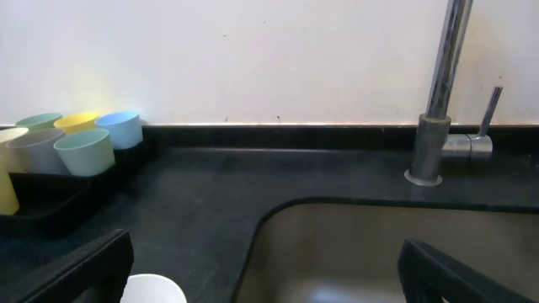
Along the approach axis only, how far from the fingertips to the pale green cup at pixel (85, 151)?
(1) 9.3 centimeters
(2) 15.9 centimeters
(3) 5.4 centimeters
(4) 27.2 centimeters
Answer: 4
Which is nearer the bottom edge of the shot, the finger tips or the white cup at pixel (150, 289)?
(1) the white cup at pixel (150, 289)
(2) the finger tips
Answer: 1
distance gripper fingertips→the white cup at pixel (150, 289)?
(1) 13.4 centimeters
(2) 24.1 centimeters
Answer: 1
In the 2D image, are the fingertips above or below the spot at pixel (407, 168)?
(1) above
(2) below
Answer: 2
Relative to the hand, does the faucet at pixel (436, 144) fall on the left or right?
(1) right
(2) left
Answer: 1
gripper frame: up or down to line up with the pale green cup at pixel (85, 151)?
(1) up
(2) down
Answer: 2
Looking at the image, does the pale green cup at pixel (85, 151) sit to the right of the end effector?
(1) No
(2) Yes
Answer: 1
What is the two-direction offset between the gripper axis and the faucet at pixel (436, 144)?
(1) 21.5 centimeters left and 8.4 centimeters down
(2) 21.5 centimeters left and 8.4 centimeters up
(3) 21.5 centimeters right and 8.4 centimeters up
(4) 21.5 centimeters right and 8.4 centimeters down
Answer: 4
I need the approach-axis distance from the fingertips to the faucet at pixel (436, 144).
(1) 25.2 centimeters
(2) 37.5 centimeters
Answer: 1
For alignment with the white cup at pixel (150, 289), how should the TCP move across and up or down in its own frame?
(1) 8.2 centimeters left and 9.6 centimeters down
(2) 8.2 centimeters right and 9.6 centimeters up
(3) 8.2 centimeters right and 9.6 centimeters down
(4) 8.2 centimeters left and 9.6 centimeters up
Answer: 1
